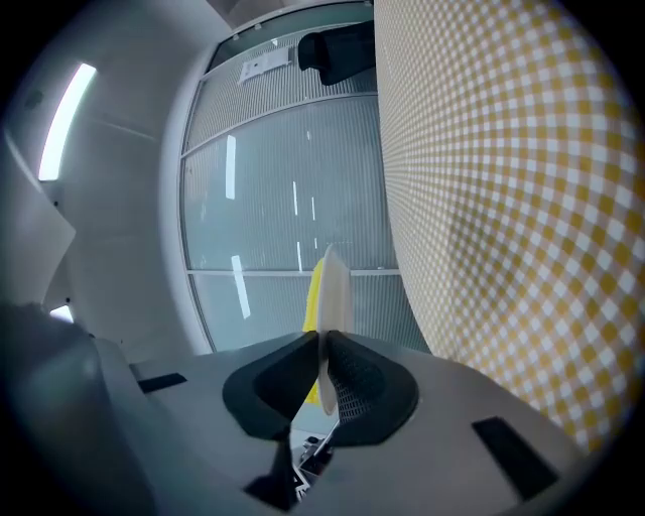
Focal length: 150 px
does the camera sit more than 200 mm from the surface at (417, 243)
True or false? True
does the camera sit more than 1000 mm from the surface at (363, 135)
True or false? False
does the camera sit more than 610 mm from the surface at (395, 154)
True or false? False
